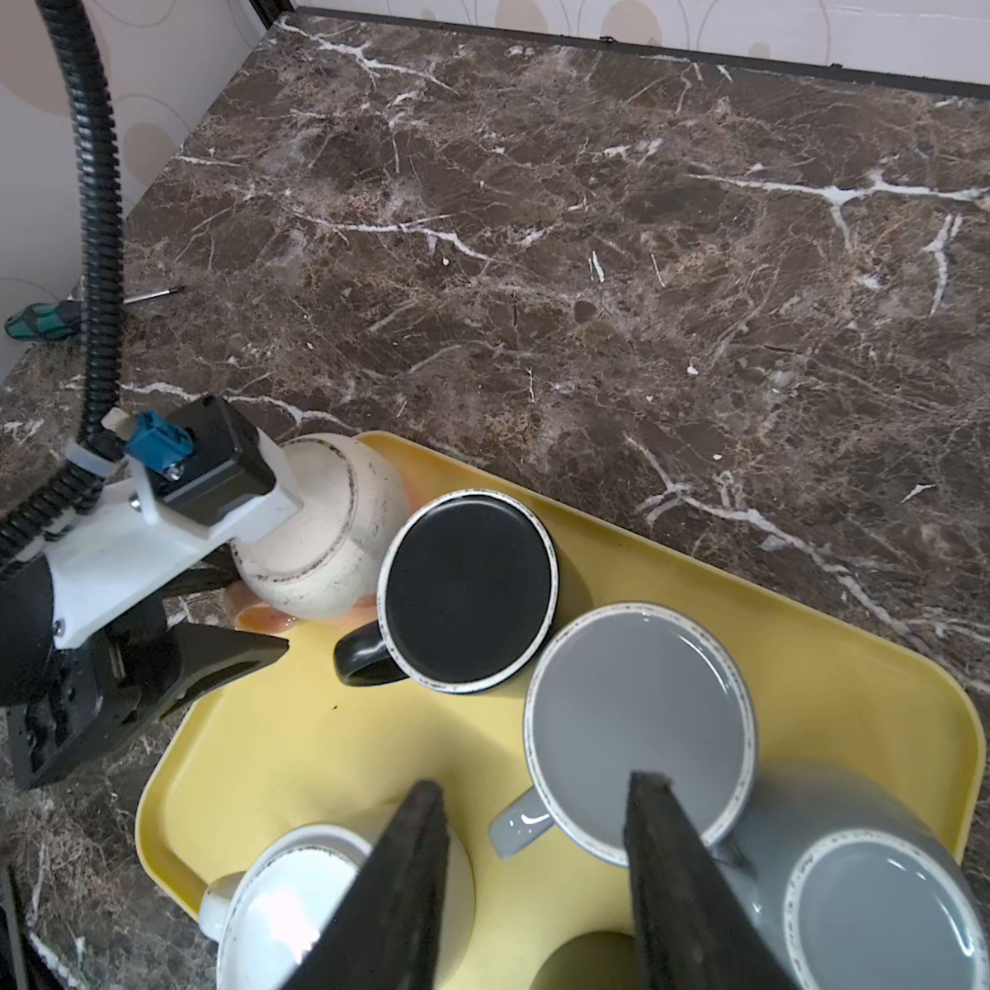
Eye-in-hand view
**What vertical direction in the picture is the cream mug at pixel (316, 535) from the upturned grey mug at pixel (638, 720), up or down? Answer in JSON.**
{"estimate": "up"}

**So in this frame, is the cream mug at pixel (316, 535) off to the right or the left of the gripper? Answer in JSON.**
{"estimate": "left"}

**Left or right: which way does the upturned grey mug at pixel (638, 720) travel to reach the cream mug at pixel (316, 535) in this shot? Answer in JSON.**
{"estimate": "left"}

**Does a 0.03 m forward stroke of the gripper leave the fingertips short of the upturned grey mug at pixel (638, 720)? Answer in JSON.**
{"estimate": true}

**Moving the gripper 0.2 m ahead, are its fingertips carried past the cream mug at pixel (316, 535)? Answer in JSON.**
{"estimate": true}

